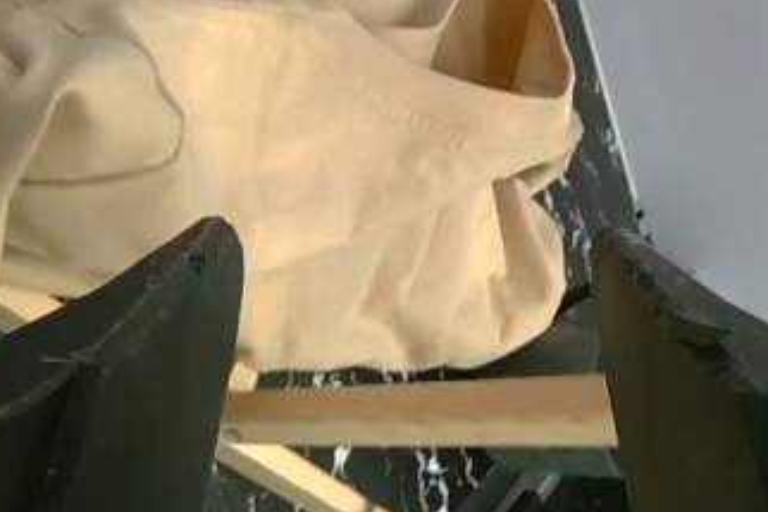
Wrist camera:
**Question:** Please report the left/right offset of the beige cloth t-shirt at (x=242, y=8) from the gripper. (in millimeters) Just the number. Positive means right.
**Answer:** -73

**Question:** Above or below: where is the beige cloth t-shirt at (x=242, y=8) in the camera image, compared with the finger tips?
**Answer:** above

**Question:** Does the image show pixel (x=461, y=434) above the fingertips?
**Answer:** no

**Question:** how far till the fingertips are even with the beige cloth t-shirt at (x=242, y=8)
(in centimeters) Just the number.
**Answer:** 18.4

